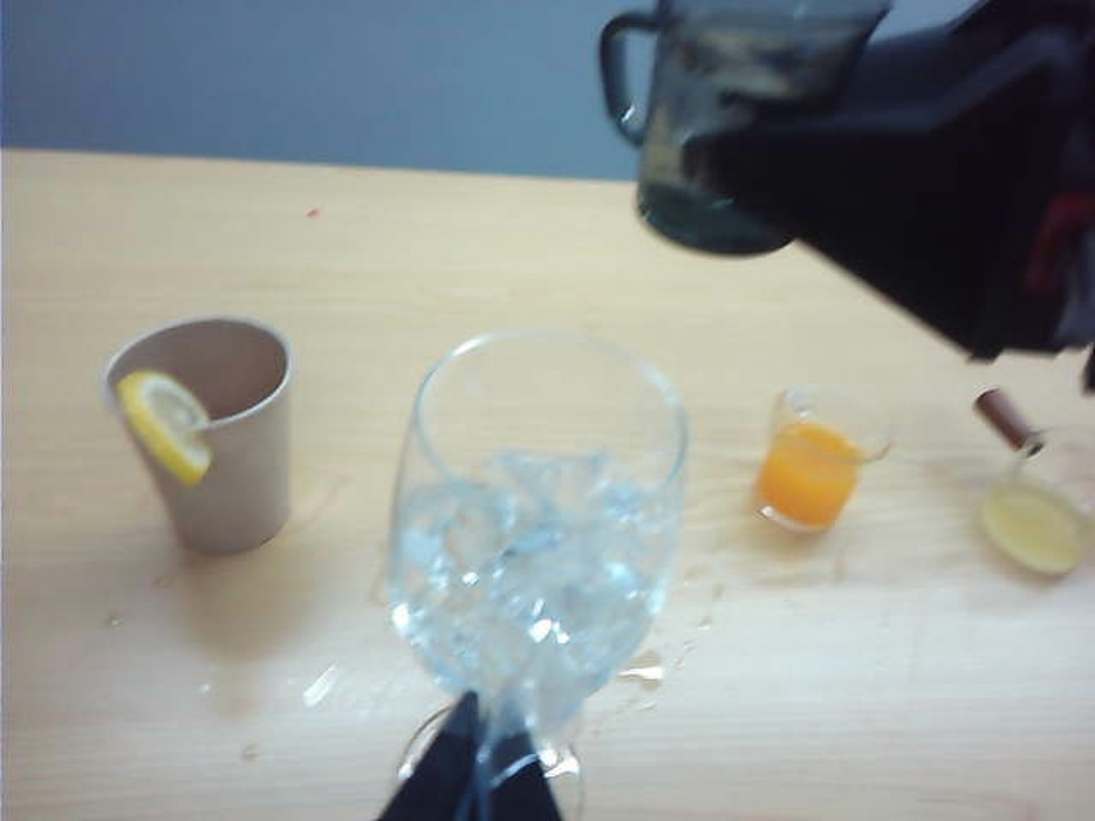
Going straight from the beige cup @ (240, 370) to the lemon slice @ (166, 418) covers 81 millimetres.
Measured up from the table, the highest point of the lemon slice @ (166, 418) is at 115 millimetres.
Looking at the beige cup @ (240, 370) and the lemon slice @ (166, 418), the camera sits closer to the lemon slice.
